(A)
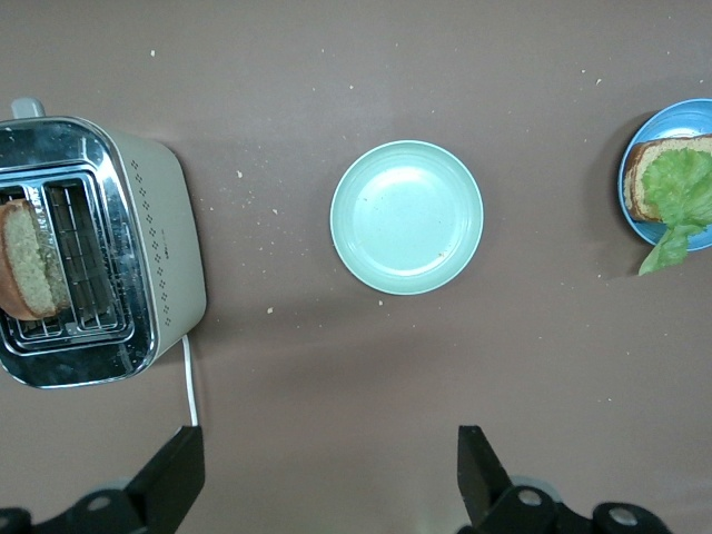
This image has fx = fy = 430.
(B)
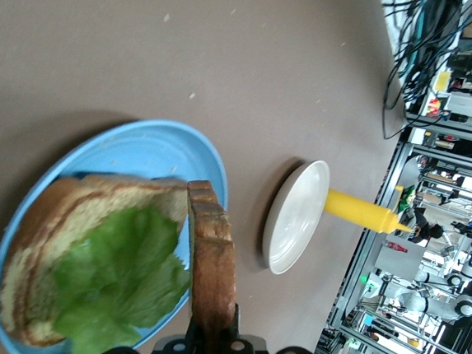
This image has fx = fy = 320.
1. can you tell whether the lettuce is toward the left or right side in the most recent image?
left
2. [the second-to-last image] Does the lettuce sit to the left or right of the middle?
right
